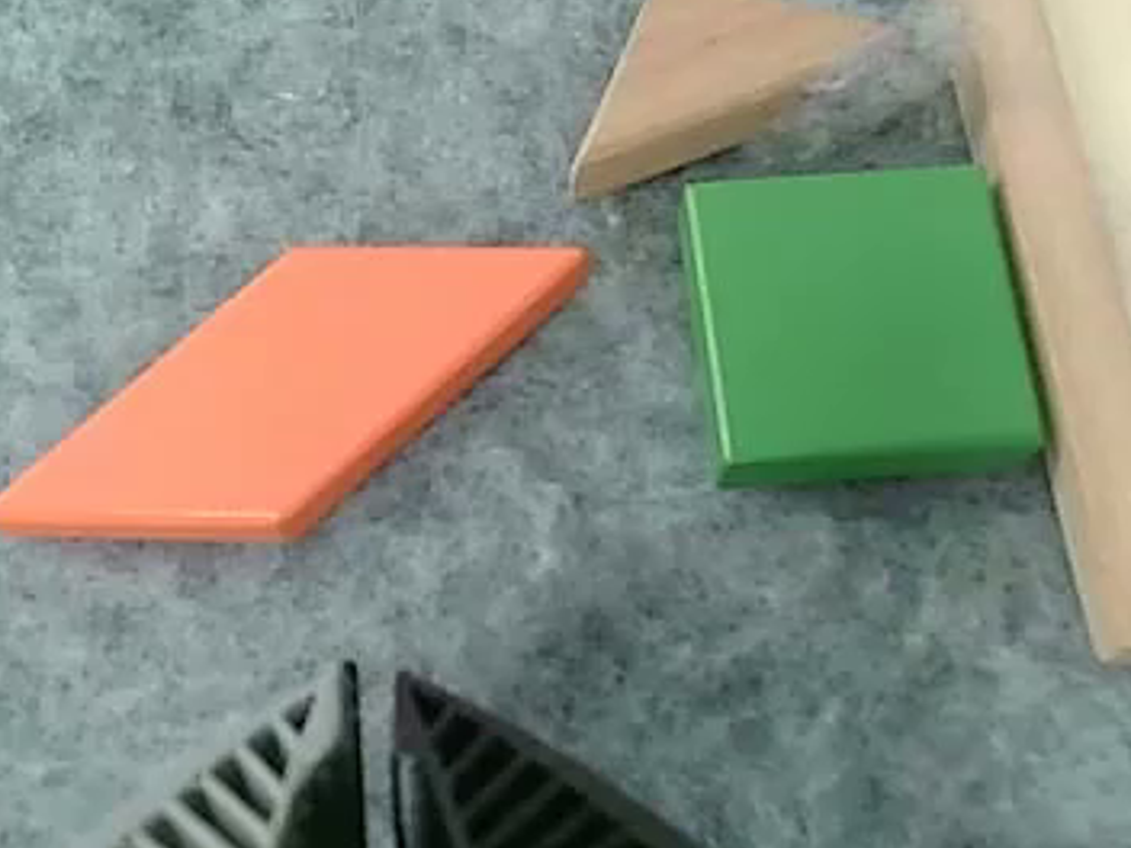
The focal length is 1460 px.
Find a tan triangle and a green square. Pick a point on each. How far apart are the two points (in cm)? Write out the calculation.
Tan triangle: pixel (711, 72), depth ≈ 17.3 cm
Green square: pixel (856, 322), depth ≈ 15.5 cm
Offset in the image plane ≈ 3.4 cm
Depth offset = 17.3 - 15.5 = 1.8 cm
Straight-line distance = sqrt(offset in the image plane^2 + depth offset^2) = sqrt(3.4^2 + 1.8^2) = 3.8 cm
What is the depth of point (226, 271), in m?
0.168
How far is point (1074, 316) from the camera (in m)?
0.158
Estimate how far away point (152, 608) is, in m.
0.156
